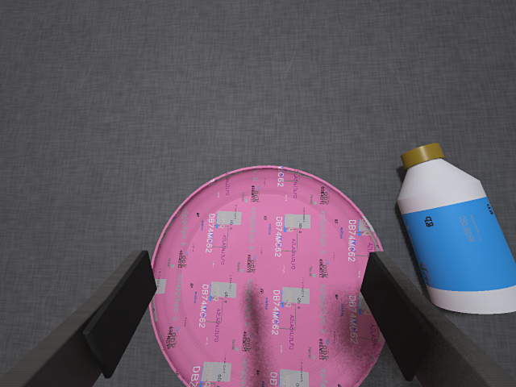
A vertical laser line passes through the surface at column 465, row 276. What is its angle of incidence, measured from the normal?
Approximately 37 deg
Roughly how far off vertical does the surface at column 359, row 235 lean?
Approximately 68 deg
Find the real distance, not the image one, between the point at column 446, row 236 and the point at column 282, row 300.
Approximately 14.5 centimetres
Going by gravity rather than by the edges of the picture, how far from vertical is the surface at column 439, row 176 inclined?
Approximately 53 deg
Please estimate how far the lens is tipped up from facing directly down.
Approximately 12 deg
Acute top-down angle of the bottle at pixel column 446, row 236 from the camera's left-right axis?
Approximately 78 deg
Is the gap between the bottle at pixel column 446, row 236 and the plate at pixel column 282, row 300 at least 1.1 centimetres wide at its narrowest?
Yes
